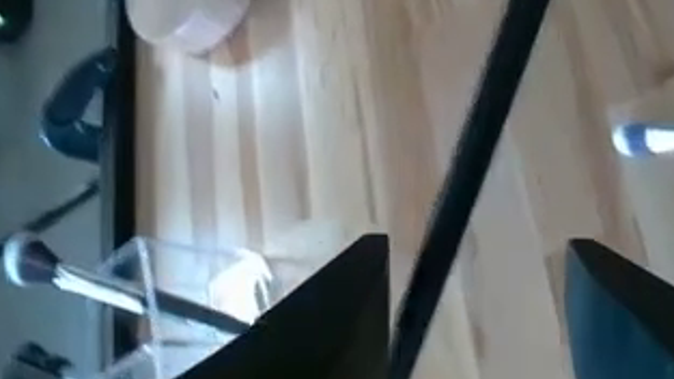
**Question:** How far away from the viewer does the point at column 69, row 132 sit (millimetres)? A rough figure will do.
**Answer:** approx. 601 millimetres

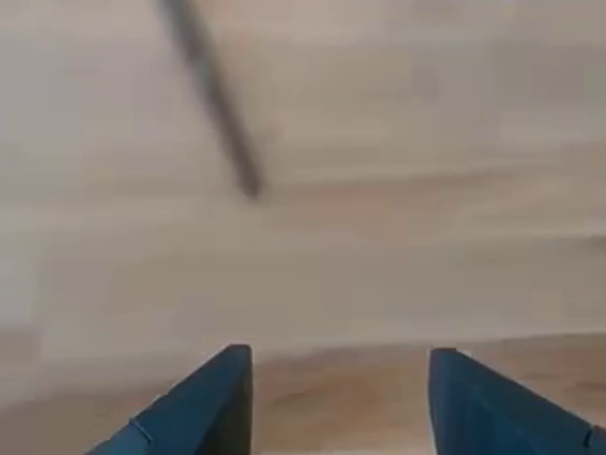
**Question:** How far away from the viewer does the point at column 255, row 100 sit (millimetres)? A rough figure will do.
**Answer:** approx. 260 millimetres

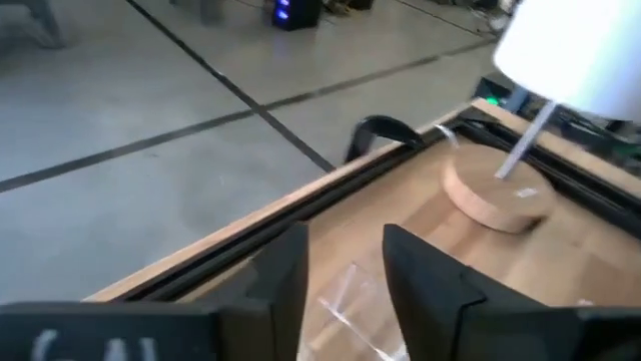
**Question:** How far away from the viewer does the point at column 147, row 68 sit (millimetres)? A rough figure will do.
**Answer:** approx. 2233 millimetres

